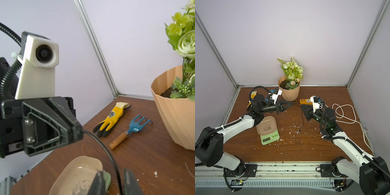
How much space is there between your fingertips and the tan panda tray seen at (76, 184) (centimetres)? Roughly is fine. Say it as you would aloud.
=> Thirty-seven centimetres.
